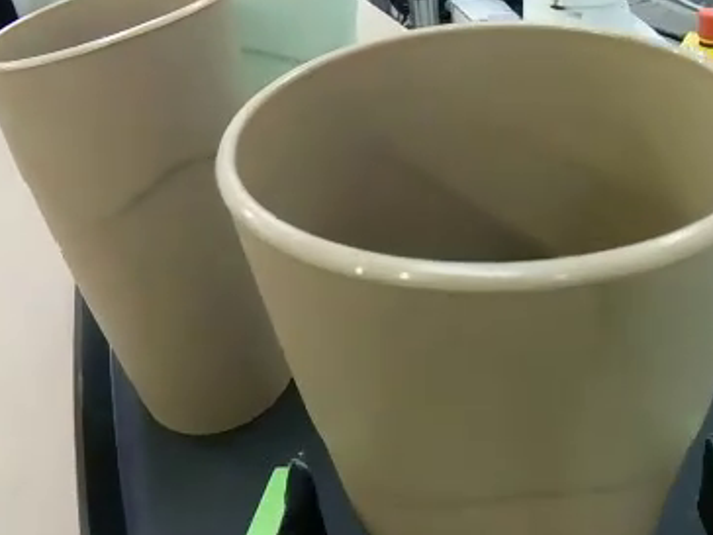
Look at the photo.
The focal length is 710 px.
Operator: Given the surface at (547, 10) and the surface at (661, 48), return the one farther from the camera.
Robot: The surface at (547, 10) sits farther back.
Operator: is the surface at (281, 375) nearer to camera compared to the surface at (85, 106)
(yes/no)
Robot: No
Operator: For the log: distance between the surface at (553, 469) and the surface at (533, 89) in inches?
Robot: Somewhere around 3.2 inches.
